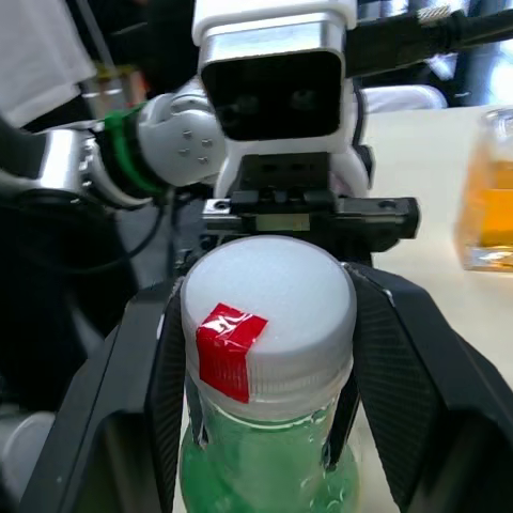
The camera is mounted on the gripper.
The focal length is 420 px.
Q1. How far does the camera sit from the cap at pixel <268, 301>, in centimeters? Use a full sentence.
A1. From where the picture was taken, the cap at pixel <268, 301> is about 8.5 centimeters away.

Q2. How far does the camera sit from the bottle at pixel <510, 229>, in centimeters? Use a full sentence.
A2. From where the picture was taken, the bottle at pixel <510, 229> is about 31.5 centimeters away.

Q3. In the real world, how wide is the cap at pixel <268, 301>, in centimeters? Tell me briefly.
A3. Width-wise, the cap at pixel <268, 301> comes in at 3.3 centimeters.

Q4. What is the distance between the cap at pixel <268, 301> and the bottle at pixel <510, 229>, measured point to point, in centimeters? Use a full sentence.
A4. The vector from the cap at pixel <268, 301> to the bottle at pixel <510, 229> has a length of 31.2 centimeters.

